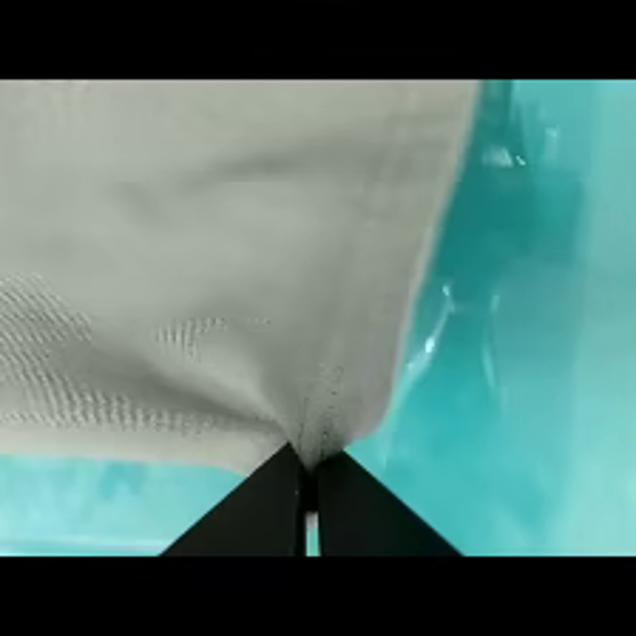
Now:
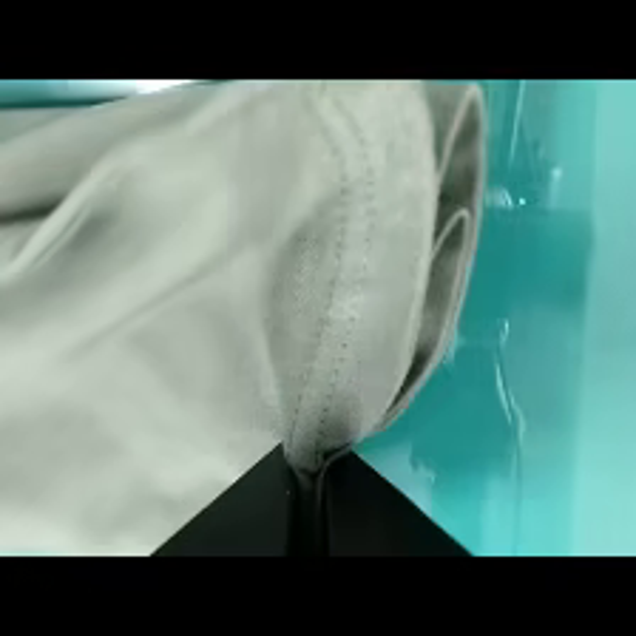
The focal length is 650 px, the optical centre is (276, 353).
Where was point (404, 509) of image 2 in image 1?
on the gripper
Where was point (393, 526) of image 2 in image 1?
on the gripper
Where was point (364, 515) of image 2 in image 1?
on the gripper
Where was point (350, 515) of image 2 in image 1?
on the gripper
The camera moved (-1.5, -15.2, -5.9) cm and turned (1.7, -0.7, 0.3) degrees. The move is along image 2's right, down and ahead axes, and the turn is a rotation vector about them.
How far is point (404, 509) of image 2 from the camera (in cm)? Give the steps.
Match in image 1: it moves with the camera, so can't triangulate
Depth ≈ 12.2 cm
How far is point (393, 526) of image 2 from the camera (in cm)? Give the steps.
Match in image 1: it moves with the camera, so can't triangulate
Depth ≈ 11.4 cm
